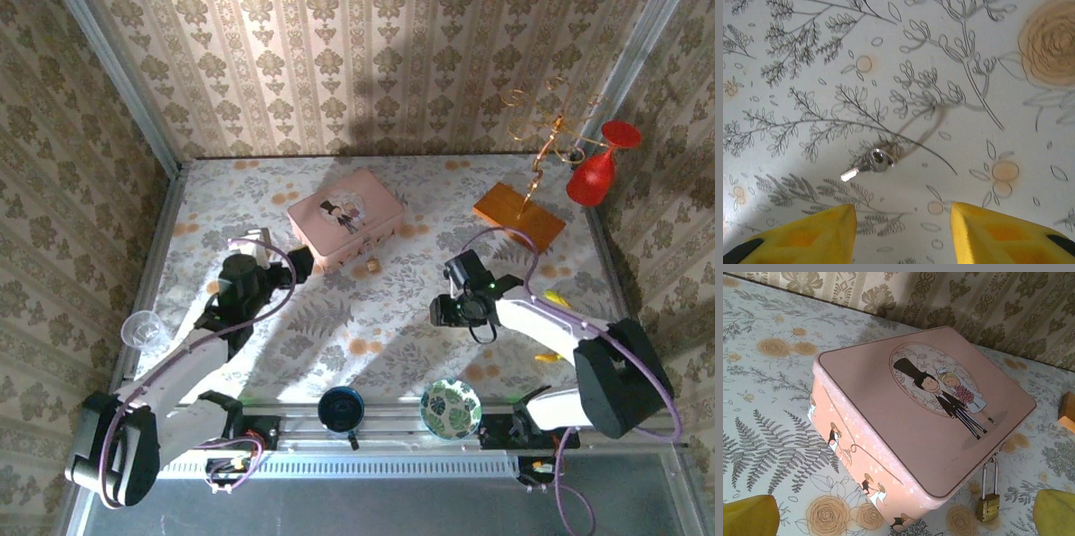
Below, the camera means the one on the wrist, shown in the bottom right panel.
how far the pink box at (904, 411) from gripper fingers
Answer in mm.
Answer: 152 mm.
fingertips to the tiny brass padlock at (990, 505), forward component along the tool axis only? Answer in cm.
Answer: 14.6 cm.
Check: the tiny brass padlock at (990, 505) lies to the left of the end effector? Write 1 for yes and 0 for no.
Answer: 0
